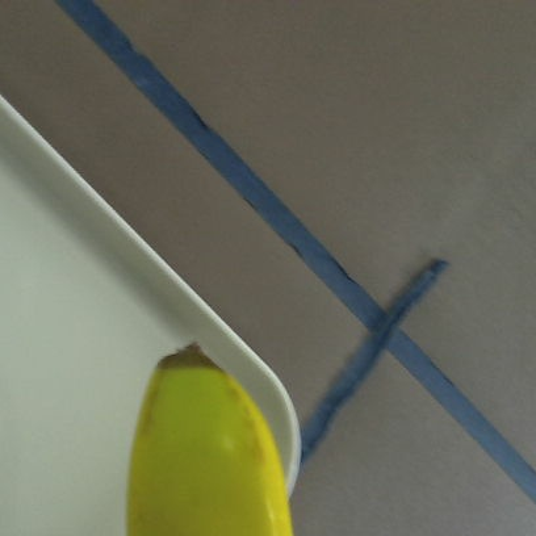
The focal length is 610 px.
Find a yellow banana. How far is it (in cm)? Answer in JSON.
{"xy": [209, 528], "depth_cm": 11.3}
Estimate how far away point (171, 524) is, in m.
0.117
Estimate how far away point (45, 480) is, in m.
0.190
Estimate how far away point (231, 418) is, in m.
0.122
